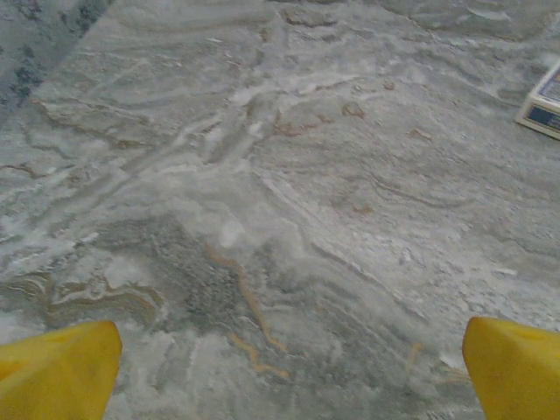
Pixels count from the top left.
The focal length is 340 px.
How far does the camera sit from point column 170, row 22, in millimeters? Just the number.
302
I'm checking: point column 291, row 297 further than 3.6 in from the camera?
yes
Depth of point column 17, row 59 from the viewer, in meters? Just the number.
0.305
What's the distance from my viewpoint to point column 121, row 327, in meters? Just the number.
0.148
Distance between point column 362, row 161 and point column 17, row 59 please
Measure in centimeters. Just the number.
32.4
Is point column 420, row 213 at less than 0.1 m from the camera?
no
